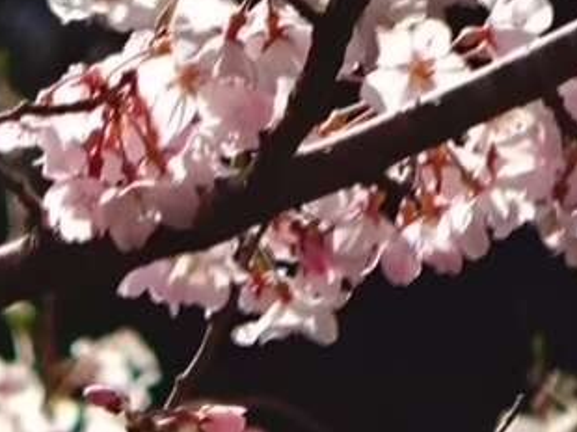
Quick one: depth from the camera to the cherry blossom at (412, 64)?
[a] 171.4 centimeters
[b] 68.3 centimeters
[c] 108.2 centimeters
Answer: [c] 108.2 centimeters
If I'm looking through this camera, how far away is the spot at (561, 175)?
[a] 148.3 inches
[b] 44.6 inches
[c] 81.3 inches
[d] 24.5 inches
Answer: [b] 44.6 inches
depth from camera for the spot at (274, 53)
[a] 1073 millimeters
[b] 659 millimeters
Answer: [a] 1073 millimeters
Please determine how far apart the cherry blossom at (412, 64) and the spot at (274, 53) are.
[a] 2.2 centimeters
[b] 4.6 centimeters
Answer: [b] 4.6 centimeters
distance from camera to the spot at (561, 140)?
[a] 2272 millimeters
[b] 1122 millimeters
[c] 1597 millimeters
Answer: [b] 1122 millimeters
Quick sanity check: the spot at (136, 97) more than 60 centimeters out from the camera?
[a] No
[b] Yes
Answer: [b] Yes
